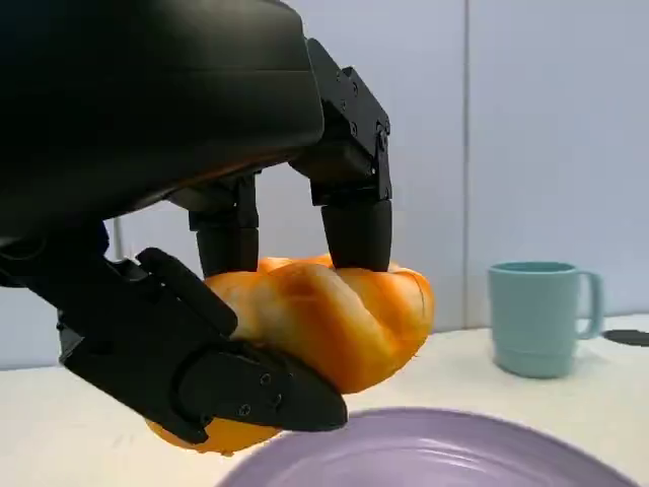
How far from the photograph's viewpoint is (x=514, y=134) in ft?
1.35

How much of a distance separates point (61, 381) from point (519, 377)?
1.335 feet

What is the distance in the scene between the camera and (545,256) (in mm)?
453

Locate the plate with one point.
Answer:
(436, 457)

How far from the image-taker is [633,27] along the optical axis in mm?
403

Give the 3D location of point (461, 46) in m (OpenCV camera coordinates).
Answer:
(0.131, -0.198, 0.393)

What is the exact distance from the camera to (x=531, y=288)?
31.7 cm

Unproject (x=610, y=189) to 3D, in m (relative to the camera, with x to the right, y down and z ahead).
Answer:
(0.311, -0.062, 0.438)

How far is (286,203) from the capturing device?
0.41 m

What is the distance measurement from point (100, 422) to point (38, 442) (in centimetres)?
3.8

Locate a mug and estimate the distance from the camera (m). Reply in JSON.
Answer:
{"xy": [537, 317], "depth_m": 0.319}

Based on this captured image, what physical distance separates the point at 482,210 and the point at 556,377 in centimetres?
18.0

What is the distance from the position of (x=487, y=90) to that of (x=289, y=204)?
0.759ft

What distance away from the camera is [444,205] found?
423mm

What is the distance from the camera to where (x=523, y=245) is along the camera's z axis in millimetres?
444

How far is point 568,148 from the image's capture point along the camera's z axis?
0.42 metres

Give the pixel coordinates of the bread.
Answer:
[325,315]
